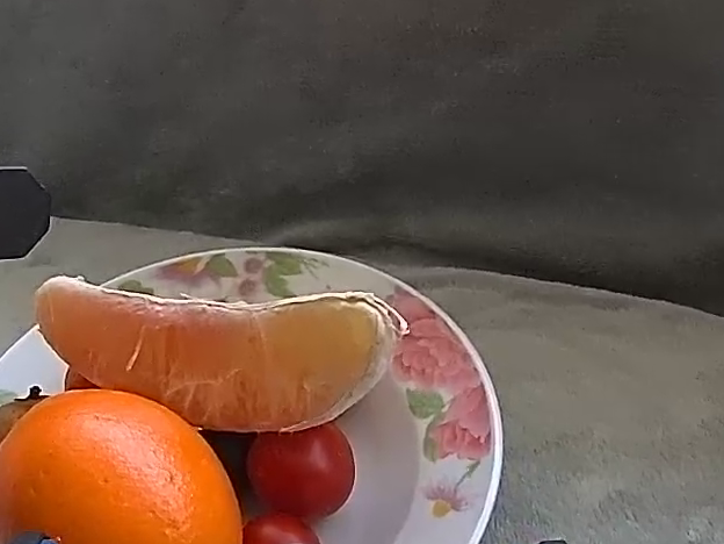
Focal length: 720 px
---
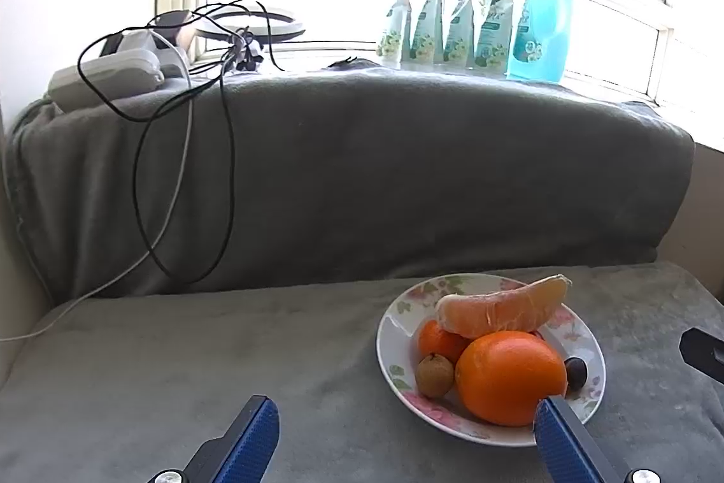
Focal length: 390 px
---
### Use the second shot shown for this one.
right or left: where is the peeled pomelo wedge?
right

